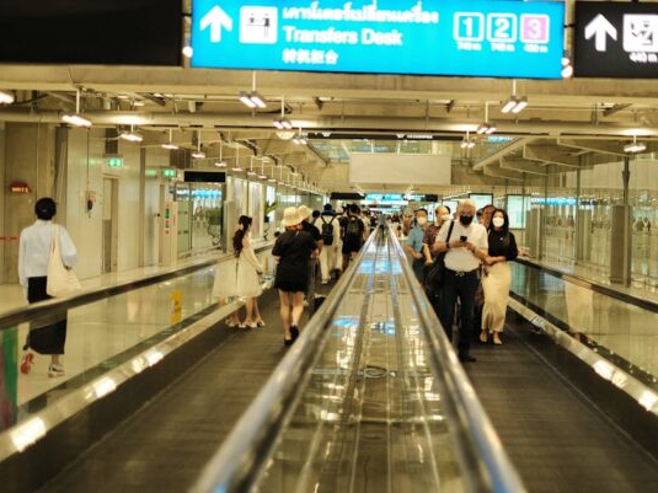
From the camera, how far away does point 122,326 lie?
804 centimetres

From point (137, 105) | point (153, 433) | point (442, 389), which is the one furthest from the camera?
point (137, 105)

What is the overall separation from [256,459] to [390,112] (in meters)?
16.5

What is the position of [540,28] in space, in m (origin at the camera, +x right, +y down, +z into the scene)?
(2.18, -2.24, 9.23)

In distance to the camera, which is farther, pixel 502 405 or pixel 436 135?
pixel 436 135

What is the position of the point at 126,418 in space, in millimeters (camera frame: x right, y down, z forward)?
(-1611, 1370, 7308)

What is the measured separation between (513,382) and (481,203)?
4321 cm

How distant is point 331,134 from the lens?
2152 cm

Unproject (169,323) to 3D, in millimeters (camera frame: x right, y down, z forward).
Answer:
(-1675, 814, 9621)

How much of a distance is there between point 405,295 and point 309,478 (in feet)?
14.3

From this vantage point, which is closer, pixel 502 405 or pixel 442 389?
pixel 442 389

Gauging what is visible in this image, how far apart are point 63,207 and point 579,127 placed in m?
10.3

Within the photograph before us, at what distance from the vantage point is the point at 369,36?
8999 mm

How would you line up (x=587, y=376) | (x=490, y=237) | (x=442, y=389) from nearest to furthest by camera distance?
1. (x=442, y=389)
2. (x=587, y=376)
3. (x=490, y=237)

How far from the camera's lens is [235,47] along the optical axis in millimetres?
9226

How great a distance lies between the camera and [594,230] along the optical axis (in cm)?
2776

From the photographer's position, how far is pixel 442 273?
10.4 meters

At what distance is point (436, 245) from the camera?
32.2ft

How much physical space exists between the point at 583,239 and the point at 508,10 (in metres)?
20.9

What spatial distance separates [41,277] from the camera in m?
8.18

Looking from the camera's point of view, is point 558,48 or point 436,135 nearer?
point 558,48

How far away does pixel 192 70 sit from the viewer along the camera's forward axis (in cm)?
1191

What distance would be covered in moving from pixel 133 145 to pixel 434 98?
14.5 metres
